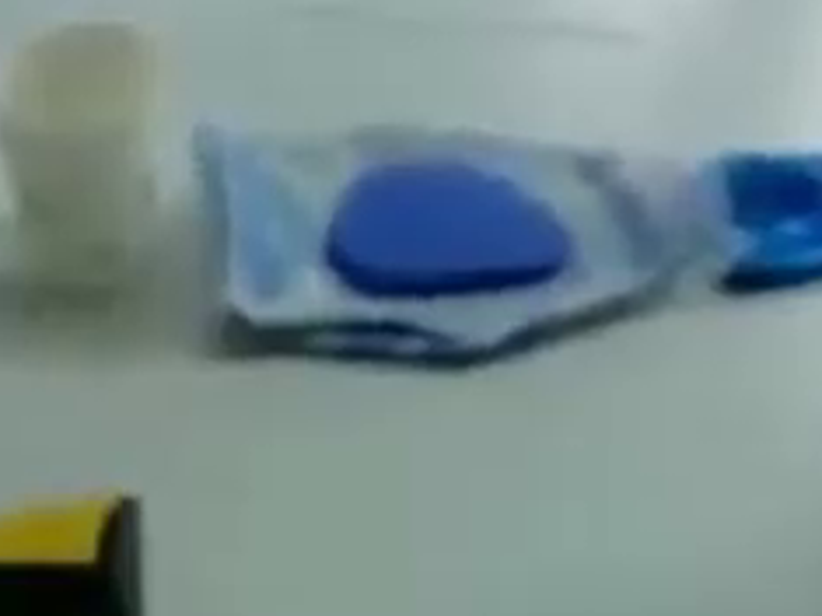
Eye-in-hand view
If someone accidentally deleted half the image and the pale plastic cup vanished, which half went, right or left?
=> Left
If the blue disc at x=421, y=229 is towed to the right on screen, is it being pulled toward the pale plastic cup?
=> No
Moving your eyes upward from the bottom of the picture, which do you hit first: the pale plastic cup or the blue disc?
=> The blue disc
Reading the image from its top edge downward, does the pale plastic cup come before the blue disc?
=> Yes
